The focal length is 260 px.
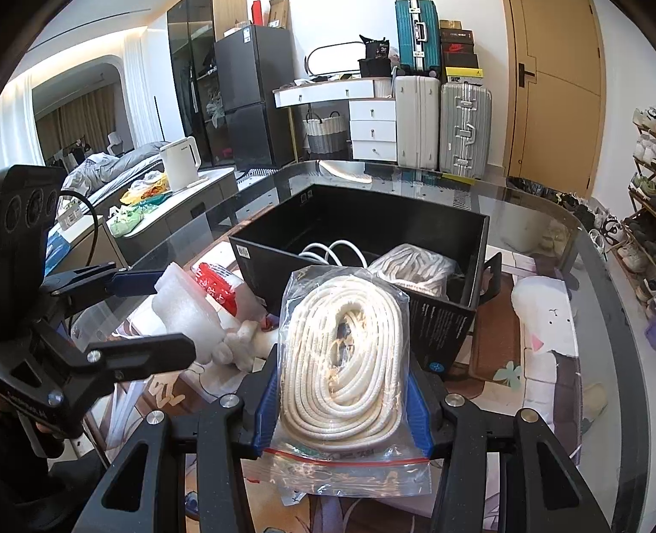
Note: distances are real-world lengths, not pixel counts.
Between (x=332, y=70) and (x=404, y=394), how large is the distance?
2.498 m

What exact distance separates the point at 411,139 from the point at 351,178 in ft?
4.510

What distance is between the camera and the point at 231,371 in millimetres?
181

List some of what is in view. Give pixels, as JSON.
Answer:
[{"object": "bagged rope coil", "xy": [342, 354]}]

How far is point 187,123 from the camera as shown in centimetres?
239.9

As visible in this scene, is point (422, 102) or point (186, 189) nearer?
point (186, 189)

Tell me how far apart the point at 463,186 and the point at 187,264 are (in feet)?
1.686

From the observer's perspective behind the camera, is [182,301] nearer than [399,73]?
Yes

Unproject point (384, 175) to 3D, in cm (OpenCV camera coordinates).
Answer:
(11.9, -19.8, 53.7)

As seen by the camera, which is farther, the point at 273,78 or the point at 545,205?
the point at 273,78

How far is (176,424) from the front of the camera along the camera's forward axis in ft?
0.213

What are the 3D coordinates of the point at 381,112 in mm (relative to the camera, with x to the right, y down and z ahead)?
(358, -1106, 1606)

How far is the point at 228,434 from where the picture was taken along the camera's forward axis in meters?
0.061

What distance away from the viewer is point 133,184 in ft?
3.349

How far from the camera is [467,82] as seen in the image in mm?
1247

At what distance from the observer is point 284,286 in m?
0.186

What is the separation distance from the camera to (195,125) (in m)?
2.398

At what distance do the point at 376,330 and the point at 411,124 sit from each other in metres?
1.846
